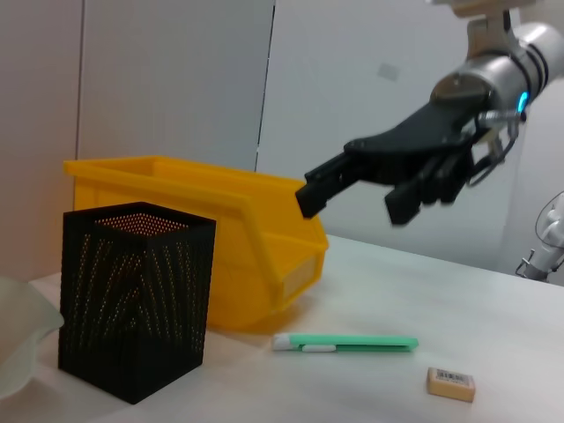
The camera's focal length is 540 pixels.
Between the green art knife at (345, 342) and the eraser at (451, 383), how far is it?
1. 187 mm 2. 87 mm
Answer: 2.
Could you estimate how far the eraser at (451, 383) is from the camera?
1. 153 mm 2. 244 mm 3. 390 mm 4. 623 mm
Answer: 3.
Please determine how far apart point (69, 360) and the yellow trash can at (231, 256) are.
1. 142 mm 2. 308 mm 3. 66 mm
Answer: 1.
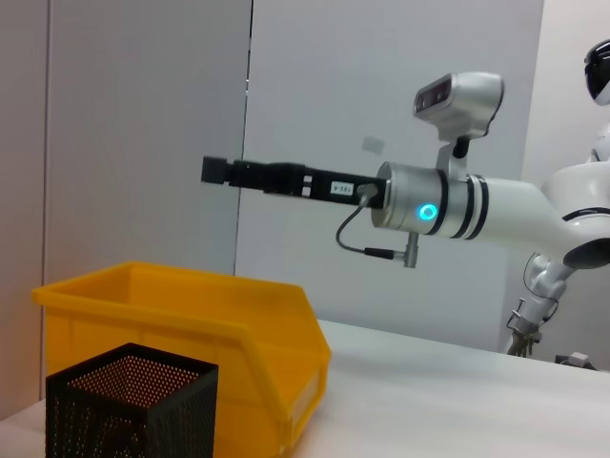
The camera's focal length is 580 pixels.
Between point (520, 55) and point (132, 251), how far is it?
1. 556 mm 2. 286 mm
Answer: 1.
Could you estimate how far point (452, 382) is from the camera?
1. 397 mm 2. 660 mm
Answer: 2.
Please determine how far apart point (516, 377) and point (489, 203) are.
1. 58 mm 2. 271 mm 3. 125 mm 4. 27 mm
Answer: 2.
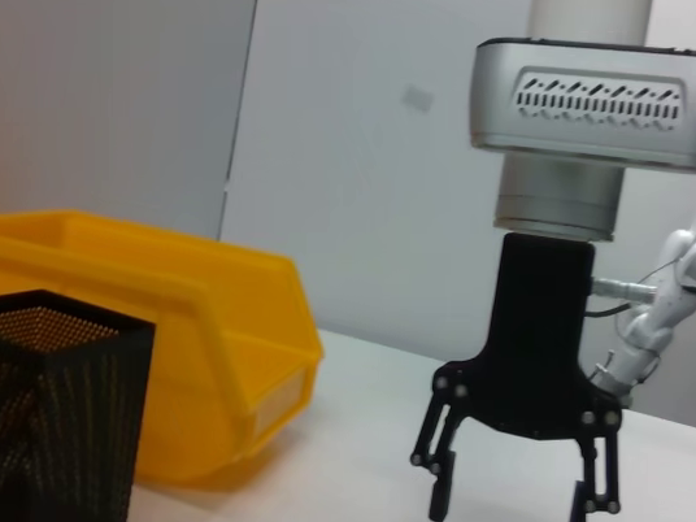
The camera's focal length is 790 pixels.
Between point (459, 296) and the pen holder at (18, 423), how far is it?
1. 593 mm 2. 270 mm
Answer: 1.
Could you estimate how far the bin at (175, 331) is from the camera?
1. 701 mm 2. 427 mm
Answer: 2.
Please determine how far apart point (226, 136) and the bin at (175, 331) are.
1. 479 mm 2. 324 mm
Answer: 1.
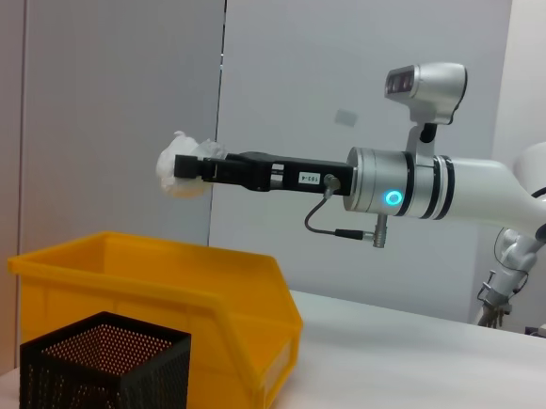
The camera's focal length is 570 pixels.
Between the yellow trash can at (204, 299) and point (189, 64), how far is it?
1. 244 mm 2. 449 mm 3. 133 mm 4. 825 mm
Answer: 2.
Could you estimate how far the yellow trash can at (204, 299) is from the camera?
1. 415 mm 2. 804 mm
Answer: 1.
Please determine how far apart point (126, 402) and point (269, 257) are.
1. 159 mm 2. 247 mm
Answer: 2.
